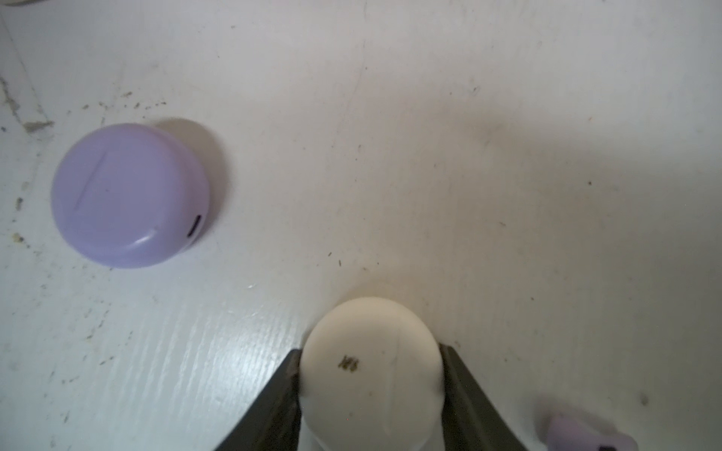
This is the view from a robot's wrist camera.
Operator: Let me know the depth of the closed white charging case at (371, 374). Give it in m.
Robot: 0.079 meters
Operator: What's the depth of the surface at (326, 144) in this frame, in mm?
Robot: 106 millimeters
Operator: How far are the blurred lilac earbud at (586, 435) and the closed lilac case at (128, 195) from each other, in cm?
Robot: 17.7 centimeters
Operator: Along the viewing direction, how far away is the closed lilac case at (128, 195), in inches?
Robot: 3.4 inches
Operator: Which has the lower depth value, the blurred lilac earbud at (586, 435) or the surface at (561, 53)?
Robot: the blurred lilac earbud at (586, 435)
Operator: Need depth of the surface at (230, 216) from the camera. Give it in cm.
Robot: 10.3 centimeters
